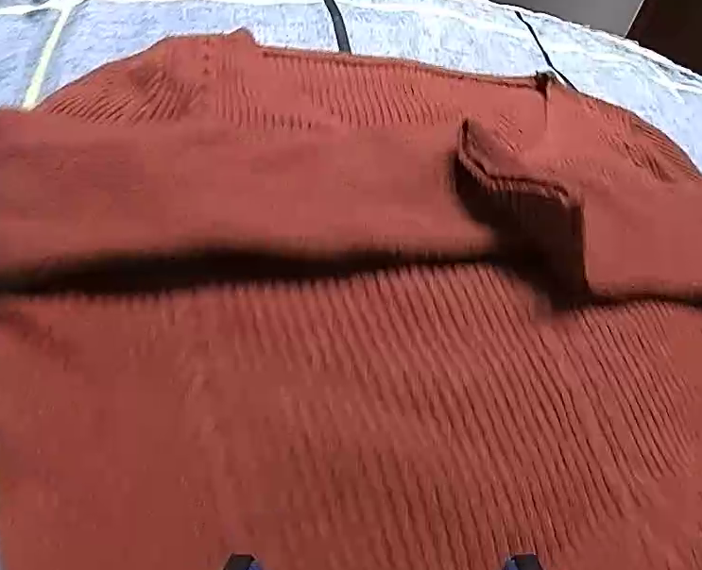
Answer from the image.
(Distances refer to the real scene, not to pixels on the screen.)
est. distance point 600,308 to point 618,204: 7 centimeters
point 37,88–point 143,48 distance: 6 centimeters
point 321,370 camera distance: 16 centimeters
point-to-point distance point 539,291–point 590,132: 16 centimeters
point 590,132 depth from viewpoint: 31 centimeters
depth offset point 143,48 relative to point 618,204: 4 centimeters
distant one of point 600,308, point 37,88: Point 37,88
